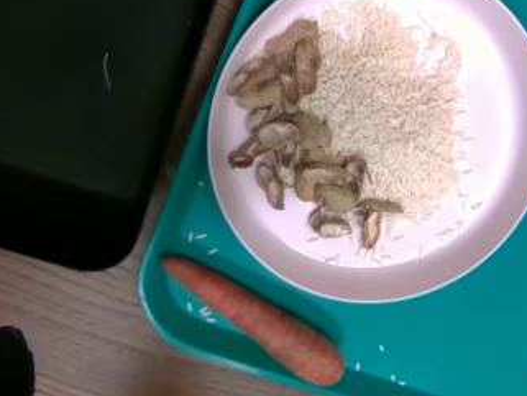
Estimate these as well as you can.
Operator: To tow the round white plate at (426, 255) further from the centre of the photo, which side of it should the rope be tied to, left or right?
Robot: Right.
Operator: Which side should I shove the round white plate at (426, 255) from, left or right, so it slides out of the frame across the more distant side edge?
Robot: Right.
